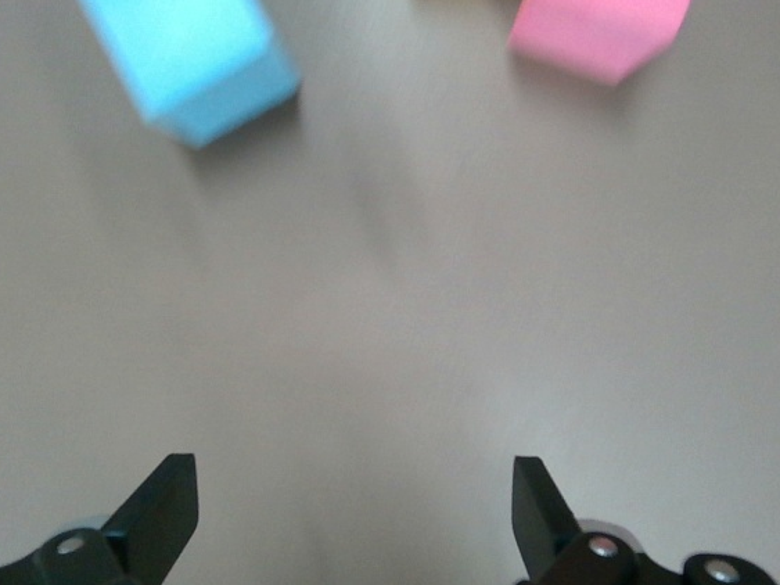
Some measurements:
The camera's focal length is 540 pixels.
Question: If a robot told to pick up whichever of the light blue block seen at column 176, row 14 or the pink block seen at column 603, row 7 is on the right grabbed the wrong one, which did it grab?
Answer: the light blue block

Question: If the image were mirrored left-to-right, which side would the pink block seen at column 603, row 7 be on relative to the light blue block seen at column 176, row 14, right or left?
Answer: left

